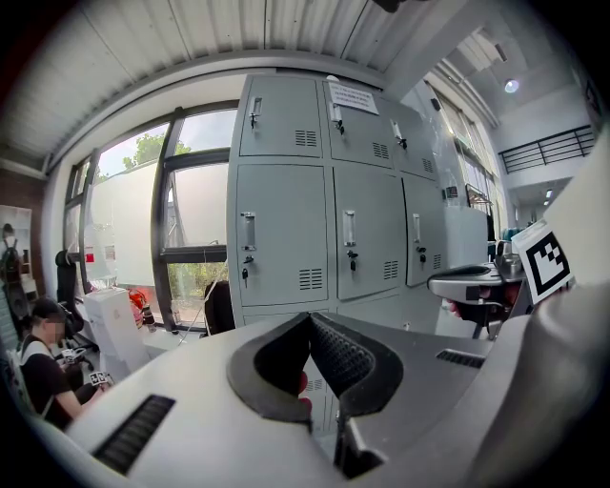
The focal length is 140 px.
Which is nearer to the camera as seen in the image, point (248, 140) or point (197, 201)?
point (248, 140)

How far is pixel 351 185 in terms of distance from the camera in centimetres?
42.6

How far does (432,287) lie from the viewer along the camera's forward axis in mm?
157

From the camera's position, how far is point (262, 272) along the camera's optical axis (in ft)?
1.268

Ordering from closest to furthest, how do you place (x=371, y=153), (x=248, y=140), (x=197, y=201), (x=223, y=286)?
(x=248, y=140), (x=371, y=153), (x=223, y=286), (x=197, y=201)

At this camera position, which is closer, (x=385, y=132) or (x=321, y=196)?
(x=321, y=196)

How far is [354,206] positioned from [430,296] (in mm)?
552

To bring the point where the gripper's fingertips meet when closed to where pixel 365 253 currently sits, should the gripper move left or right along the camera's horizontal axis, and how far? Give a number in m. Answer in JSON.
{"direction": "right", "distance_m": 0.178}

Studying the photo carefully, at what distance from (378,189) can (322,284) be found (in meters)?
0.369

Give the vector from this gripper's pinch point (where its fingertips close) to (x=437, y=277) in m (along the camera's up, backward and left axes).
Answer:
(0.006, -0.044, -0.170)

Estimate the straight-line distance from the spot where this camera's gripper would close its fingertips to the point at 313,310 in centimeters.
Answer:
33.9

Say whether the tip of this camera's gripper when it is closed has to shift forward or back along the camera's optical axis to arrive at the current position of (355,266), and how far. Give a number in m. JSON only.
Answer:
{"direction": "forward", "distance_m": 0.272}

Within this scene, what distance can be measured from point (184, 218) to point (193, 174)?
1.302 feet

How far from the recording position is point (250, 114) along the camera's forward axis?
36.4cm

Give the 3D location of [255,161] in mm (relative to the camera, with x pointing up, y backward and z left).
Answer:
(241, -376, 149)

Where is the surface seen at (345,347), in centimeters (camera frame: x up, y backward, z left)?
(-5.4, -6.3, -2.0)

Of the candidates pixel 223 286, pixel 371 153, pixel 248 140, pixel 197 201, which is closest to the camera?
pixel 248 140

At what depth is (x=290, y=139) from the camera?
1.288ft

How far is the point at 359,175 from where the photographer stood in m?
0.432

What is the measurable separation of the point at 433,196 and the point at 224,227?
1.360m

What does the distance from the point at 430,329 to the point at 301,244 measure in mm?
776

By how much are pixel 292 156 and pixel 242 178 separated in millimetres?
161

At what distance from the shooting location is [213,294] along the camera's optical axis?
0.825m

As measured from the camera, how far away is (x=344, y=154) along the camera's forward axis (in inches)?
16.73

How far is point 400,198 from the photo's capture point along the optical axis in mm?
464

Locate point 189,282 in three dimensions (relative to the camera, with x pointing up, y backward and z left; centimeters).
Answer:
(-33.6, -100.9, 100.5)
